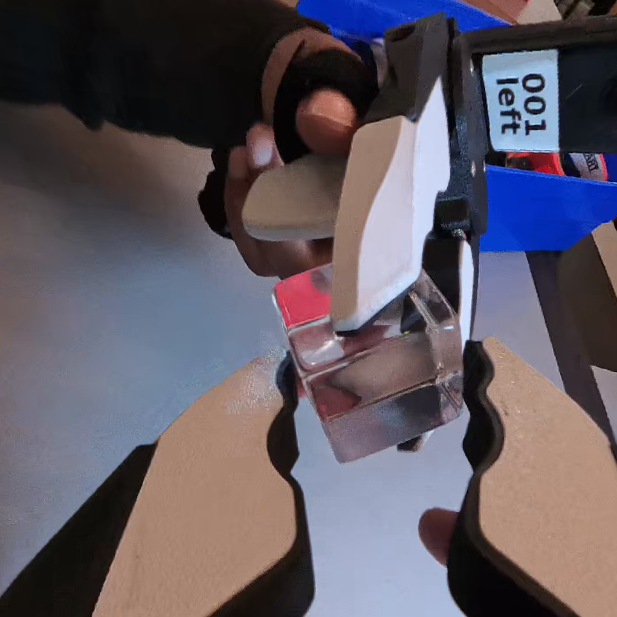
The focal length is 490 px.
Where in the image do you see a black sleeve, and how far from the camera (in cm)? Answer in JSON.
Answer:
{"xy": [57, 9], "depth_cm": 24.7}

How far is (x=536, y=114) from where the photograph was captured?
19.7 centimetres

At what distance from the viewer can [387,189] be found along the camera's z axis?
0.115 meters

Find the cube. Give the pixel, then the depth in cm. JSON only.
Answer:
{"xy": [371, 405], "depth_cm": 11.2}

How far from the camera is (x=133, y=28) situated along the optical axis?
241 millimetres

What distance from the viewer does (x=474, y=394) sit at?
110mm

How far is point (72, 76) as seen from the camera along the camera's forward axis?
0.855 ft

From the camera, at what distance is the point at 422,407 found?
0.115 meters

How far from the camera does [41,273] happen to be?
0.888ft
